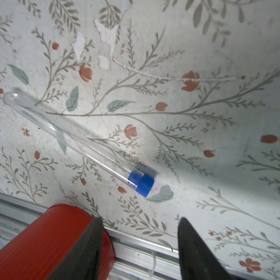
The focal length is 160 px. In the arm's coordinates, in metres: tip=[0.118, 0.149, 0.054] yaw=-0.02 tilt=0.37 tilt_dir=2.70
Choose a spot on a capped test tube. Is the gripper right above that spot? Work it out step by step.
Capped test tube: pixel (79, 143)
Going straight down, the gripper lands at: (153, 190)
Gap right in the image ≈ -0.072 m
Gap up in the image ≈ 0.027 m
Image right, in the arm's axes = (cos(yaw), sin(yaw)) = (cos(-0.02), sin(-0.02)) = (1.000, -0.020)
Image up, in the arm's axes = (-sin(yaw), cos(yaw)) = (0.020, 1.000)
Move = gap right · image right + gap up · image up = -0.072 · (1.000, -0.020) + 0.027 · (0.020, 1.000) = (-0.071, 0.028) m
Target = tip + move = (0.118, 0.149) + (-0.071, 0.028) = (0.047, 0.177) m
Distance to move = √((-0.071)² + 0.028²) = 0.076 m
Lined up (within 0.02 m)? 0.076 ≥ 0.02, so no
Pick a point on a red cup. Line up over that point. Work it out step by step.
Red cup: pixel (40, 244)
Going straight down, the gripper lands at: (153, 190)
Gap right in the image ≈ -0.095 m
Gap up in the image ≈ -0.054 m
Image right, in the arm's axes = (cos(yaw), sin(yaw)) = (cos(-0.02), sin(-0.02)) = (1.000, -0.020)
Image up, in the arm's axes = (-sin(yaw), cos(yaw)) = (0.020, 1.000)
Move = gap right · image right + gap up · image up = -0.095 · (1.000, -0.020) + (-0.054) · (0.020, 1.000) = (-0.096, -0.052) m
Target = tip + move = (0.118, 0.149) + (-0.096, -0.052) = (0.022, 0.097) m
Distance to move = √((-0.096)² + (-0.052)²) = 0.109 m
Already lined up (within 0.02 m)? 0.109 ≥ 0.02, so no
